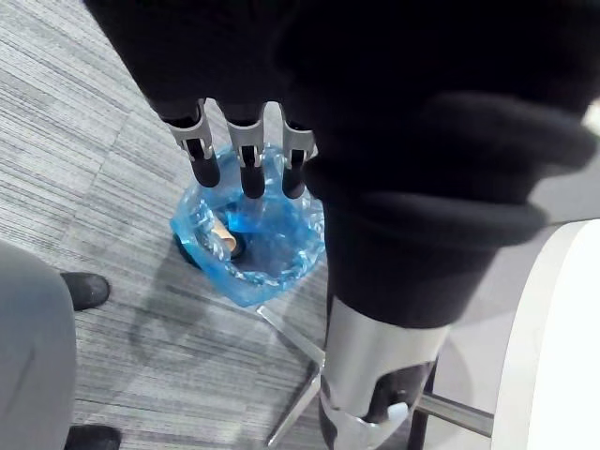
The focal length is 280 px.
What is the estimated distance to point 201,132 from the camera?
0.446ft

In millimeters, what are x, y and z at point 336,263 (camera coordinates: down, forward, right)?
(8, 73, 8)

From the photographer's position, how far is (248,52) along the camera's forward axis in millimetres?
63

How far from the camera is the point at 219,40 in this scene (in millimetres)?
61

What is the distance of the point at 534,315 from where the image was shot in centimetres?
21.7

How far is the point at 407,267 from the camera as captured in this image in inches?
2.36

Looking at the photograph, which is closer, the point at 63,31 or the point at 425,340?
the point at 425,340

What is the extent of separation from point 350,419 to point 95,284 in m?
0.534

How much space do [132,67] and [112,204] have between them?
1.713 ft

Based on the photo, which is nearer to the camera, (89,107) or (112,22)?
(112,22)

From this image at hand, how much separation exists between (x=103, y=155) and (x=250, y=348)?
47.2 cm

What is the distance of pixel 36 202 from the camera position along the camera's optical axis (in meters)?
0.452

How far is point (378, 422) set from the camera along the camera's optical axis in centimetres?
8.9

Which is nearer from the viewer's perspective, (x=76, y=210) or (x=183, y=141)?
(x=183, y=141)

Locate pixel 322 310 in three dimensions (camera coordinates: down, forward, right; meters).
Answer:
(0.199, 0.730, 0.040)

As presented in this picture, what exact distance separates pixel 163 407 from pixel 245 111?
61.5 cm

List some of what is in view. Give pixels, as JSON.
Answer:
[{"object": "blue bag", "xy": [291, 231]}]

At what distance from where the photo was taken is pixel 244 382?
612mm
